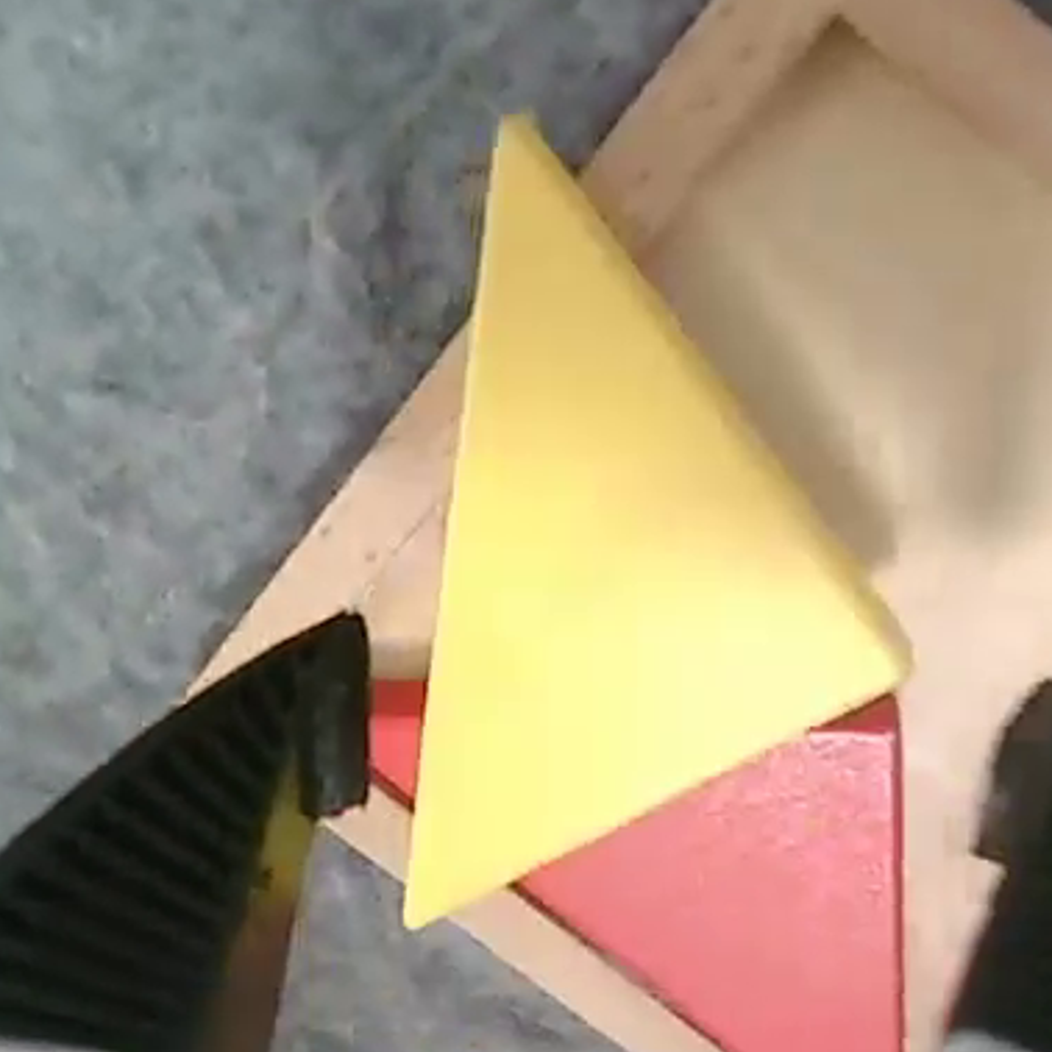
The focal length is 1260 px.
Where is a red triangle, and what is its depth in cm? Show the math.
Location: (747, 897)
Edges: (555, 917), (900, 912)
Size in pixels = sqrt((900 - 555)^2 + (917 - 912)^2) = 345 px
Real size: about 4.4 cm
Distance = focal length * real size / size in pixels = 1260 * 4.4 / 345 = 16.1 cm
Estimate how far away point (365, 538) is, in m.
0.16
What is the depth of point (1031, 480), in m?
0.14
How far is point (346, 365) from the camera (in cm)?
15.4
